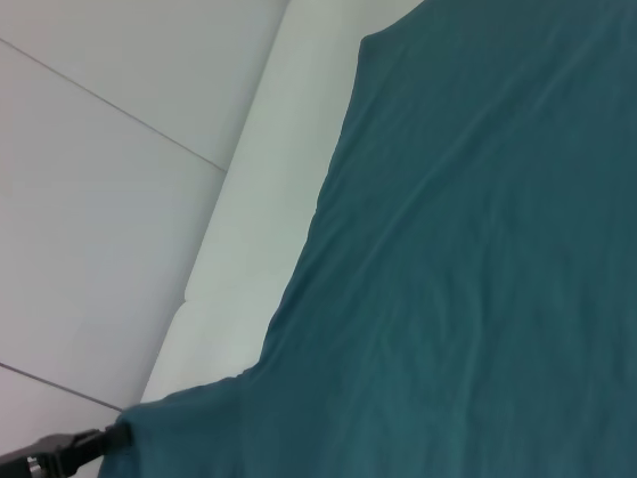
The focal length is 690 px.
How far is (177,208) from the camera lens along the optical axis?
0.983 metres

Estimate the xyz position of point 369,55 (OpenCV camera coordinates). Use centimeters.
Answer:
(5.8, -20.6, 77.4)

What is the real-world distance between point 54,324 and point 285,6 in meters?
0.634

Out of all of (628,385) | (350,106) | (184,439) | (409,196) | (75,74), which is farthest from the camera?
(75,74)

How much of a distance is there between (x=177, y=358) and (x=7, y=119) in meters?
0.373

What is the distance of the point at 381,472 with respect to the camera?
0.455m

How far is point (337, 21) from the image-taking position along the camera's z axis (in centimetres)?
92.8

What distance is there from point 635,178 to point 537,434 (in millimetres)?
153

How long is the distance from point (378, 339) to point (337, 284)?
9.6 centimetres

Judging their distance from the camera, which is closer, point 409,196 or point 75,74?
point 409,196

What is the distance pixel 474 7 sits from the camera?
0.639m

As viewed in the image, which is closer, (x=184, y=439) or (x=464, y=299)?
(x=464, y=299)

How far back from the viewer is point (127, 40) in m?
0.984

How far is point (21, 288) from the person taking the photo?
0.843 m

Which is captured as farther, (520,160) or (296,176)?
(296,176)

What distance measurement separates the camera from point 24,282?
0.846 m

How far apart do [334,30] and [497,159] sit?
19.17 inches

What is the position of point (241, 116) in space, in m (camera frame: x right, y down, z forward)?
(-0.121, -0.191, 1.074)

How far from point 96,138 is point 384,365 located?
23.72 inches

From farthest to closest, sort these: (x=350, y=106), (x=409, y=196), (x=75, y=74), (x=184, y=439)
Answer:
(x=75, y=74)
(x=350, y=106)
(x=184, y=439)
(x=409, y=196)

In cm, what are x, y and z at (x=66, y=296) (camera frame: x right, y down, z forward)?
(-31.7, 7.2, 87.2)

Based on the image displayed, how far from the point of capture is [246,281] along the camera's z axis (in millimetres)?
786

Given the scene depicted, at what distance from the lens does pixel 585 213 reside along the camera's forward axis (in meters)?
0.413
